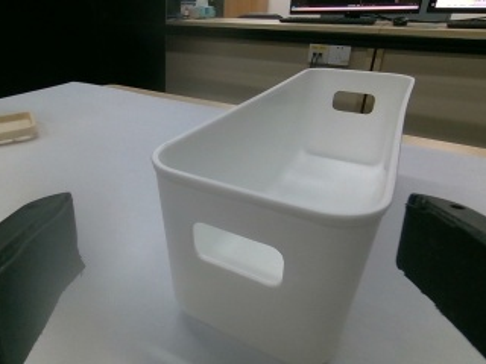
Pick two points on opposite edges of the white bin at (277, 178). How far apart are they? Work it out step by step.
Real span ≈ 8.4 cm
Opposite edges: (159, 184), (377, 224)
Span in pixels = √((377 − 159)² + (224 − 184)²) = 222 px
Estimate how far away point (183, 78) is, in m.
1.84
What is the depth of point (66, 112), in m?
0.53
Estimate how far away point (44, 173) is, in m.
0.34
